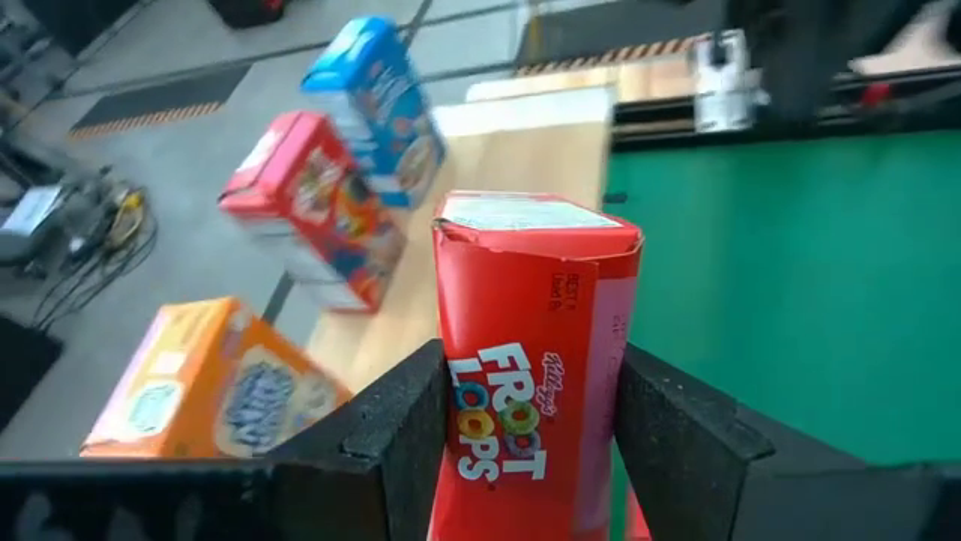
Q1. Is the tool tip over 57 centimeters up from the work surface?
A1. No.

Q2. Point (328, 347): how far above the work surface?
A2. Approximately 14.5 centimeters.

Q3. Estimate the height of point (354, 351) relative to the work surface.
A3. Approximately 14.5 centimeters.

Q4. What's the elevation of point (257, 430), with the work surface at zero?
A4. Approximately 22.3 centimeters.

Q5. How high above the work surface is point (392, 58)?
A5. Approximately 24.4 centimeters.

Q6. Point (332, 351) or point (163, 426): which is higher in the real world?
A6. Point (163, 426).

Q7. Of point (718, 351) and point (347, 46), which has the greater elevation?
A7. Point (347, 46).

